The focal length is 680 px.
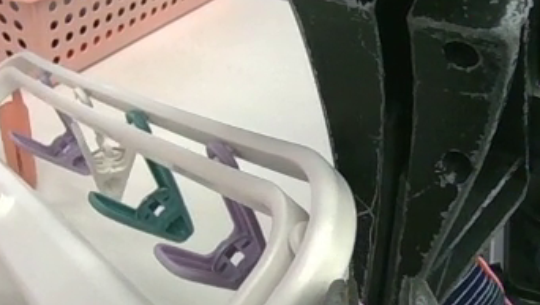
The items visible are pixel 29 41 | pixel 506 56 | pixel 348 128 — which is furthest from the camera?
pixel 29 41

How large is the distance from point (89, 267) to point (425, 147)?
9.4 centimetres

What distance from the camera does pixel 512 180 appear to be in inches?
7.71

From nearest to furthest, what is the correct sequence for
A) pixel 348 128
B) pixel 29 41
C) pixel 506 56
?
pixel 506 56
pixel 348 128
pixel 29 41

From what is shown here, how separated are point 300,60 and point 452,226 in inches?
19.96

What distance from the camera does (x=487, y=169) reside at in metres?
0.184

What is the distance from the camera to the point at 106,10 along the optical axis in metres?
0.601

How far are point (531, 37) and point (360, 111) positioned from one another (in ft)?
0.138

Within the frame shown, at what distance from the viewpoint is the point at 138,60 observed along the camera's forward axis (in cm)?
63.3

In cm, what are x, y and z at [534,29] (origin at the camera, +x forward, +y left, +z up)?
(14.0, -5.6, 2.6)

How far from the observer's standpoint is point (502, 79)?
133 mm

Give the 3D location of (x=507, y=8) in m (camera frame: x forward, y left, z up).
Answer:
(0.125, -0.045, 0.027)

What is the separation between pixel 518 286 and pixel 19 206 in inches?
13.43

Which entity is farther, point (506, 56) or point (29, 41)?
point (29, 41)

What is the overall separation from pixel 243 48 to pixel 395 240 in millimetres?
516

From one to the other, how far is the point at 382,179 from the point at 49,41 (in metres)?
0.442

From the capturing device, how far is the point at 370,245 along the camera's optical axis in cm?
17.8

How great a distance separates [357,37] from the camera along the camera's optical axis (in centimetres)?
14.5

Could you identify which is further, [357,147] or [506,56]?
[357,147]

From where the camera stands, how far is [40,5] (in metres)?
0.534

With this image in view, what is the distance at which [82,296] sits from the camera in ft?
0.592

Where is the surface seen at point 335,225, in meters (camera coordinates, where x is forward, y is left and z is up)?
(0.156, -0.015, -0.017)
